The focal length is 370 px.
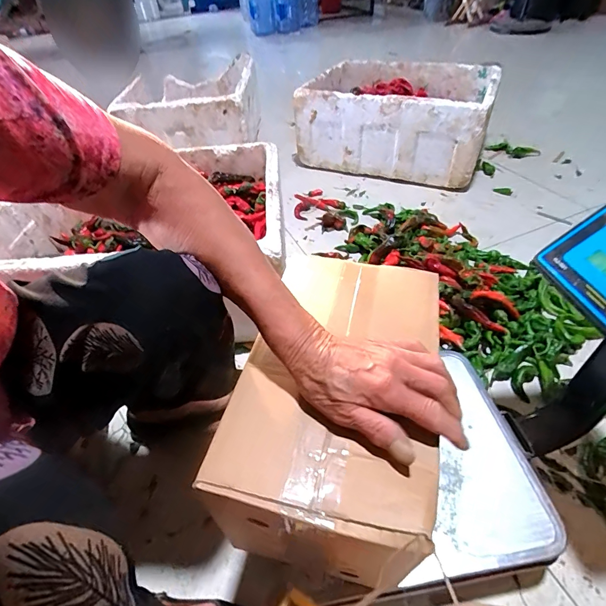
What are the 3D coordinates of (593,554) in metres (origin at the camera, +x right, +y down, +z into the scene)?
(0.397, 0.343, 0.503)

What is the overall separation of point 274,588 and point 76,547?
1.414 ft

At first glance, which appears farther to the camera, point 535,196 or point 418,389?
point 535,196

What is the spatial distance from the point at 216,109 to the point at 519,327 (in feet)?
3.48

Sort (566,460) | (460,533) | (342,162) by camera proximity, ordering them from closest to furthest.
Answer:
(460,533), (566,460), (342,162)

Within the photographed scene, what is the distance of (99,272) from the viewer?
28.2 cm

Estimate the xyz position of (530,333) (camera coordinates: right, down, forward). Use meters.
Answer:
(0.457, 0.062, 0.740)

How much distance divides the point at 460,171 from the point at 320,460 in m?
1.08

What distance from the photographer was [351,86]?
137.9cm

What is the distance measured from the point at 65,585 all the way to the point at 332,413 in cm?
19.4

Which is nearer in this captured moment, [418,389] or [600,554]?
[418,389]

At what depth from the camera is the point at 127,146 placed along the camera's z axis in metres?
0.30

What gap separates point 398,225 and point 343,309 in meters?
0.63

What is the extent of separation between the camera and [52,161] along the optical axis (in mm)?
251

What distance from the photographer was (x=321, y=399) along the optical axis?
0.984 ft

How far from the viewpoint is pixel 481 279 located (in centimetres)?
78.4

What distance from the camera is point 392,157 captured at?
1.11m

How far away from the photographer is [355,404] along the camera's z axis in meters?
0.29

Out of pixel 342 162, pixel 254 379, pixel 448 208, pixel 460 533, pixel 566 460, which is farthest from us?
pixel 342 162

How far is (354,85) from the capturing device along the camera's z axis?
1368 millimetres

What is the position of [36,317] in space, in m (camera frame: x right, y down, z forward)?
(-0.209, 0.012, 0.289)

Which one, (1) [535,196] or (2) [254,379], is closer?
(2) [254,379]

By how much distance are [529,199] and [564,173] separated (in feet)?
1.04
